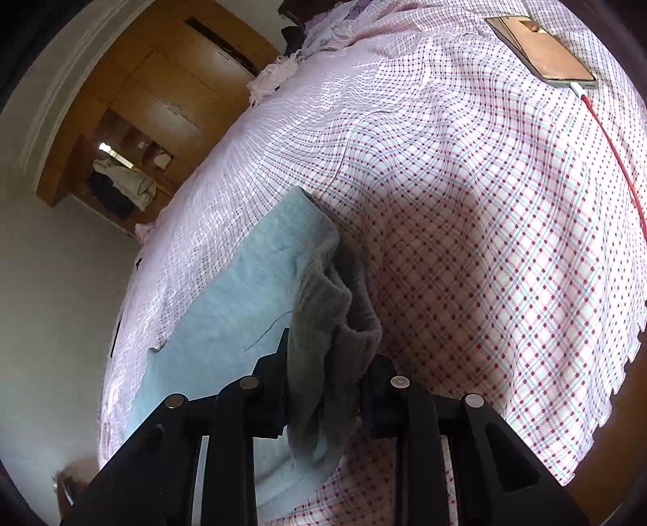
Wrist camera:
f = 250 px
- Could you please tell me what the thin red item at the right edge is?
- A charging cable
- What's the distance to the point at <328, 324> from the camera position? Use centimeters.
- approximately 9.1 centimetres
- Estimate the distance between the camera and the sheet at <485, 243>. Use centimeters.
- approximately 10.0 centimetres
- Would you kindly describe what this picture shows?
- A two-jawed black gripper is at a light blue and grey cloth on a bed with a checked sheet, with a phone-like device plugged in at the top right and wooden cabinets in the background.
- Determine the distance from the wooden wardrobe at <162, 101> to the sheet at <485, 243>. Use centimeters.
- approximately 286.9 centimetres
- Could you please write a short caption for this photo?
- A black gripper reaches for a partly folded cloth on a checked bedsheet.
